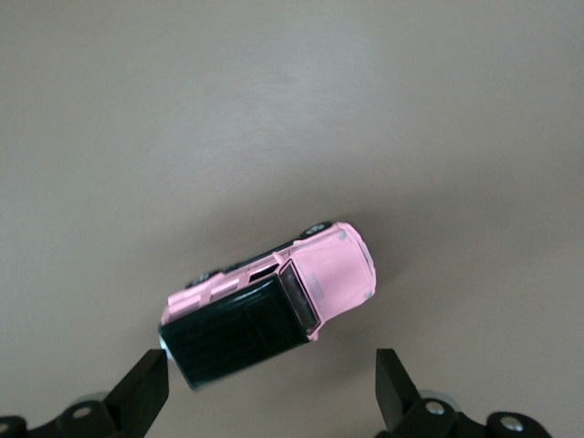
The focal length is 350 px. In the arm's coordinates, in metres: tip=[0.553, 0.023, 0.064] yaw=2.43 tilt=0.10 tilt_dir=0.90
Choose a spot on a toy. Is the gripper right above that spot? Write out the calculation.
Toy: pixel (242, 314)
Spot straight below the gripper: (274, 335)
Offset right in the picture ~ -0.016 m
Offset up in the picture ~ 0.013 m
Picture right, in the arm's axes = (cos(yaw), sin(yaw)) = (cos(2.43), sin(2.43)) = (-0.757, 0.653)
Picture up, in the arm's axes = (-sin(yaw), cos(yaw)) = (-0.653, -0.757)
Move = offset right * picture right + offset up * picture up = -0.016 * (-0.757, 0.653) + 0.013 * (-0.653, -0.757) = (0.004, -0.020) m
Goal = tip + move = (0.553, 0.023) + (0.004, -0.020) = (0.557, 0.003) m
Distance to move = sqrt(0.004**2 + (-0.020)**2) = 0.02040 m
Lined up (within 0.02 m)? 0.02040 >= 0.02, so no
